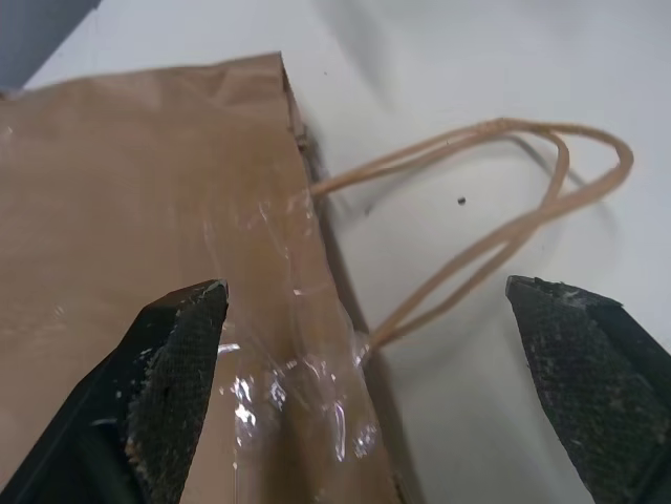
The camera sees the surface at (340, 64) at a depth of 22.8 centimetres.
From the lens, the surface at (563, 421) is about 8.0 centimetres away.
The surface at (337, 438) sits 10.1 centimetres from the camera.
Along the camera's viewing axis, the surface at (131, 460) is 5.8 centimetres out.
